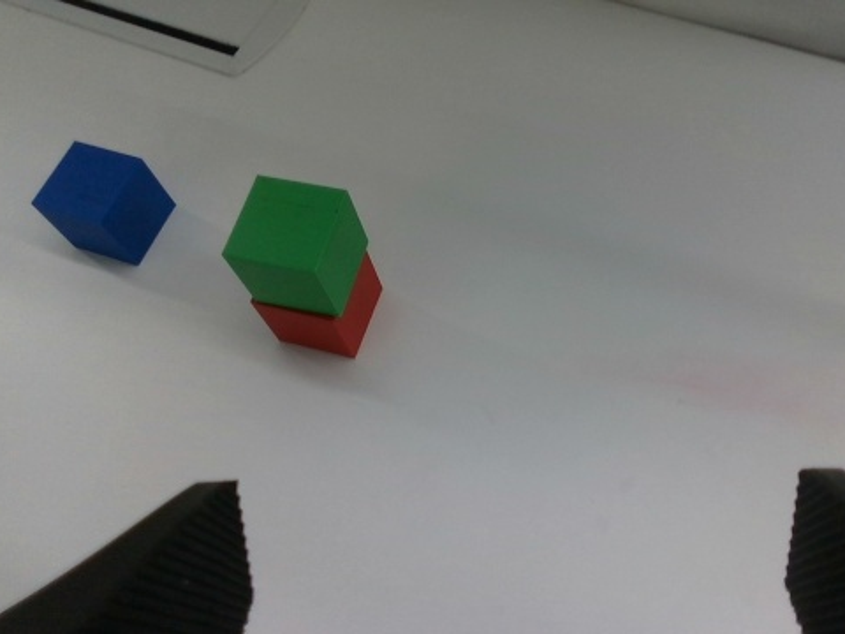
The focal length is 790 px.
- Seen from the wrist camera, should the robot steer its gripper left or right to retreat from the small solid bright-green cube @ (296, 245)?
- right
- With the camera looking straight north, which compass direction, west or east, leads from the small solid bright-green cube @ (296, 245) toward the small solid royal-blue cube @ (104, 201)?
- west
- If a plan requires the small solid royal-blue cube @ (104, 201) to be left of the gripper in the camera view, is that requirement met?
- yes
